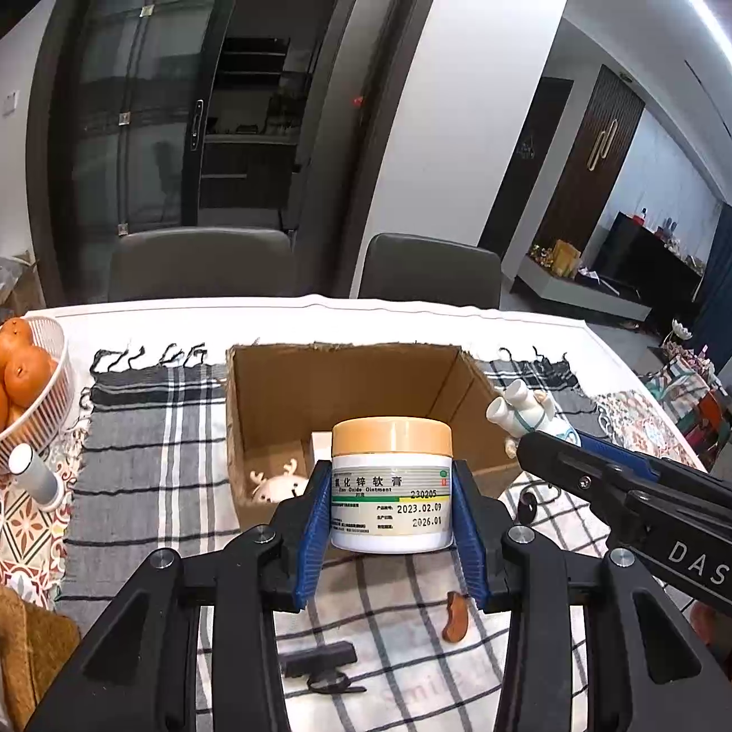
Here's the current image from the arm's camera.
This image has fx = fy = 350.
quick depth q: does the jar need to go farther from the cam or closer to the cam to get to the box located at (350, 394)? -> farther
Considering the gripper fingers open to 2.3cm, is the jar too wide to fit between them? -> yes
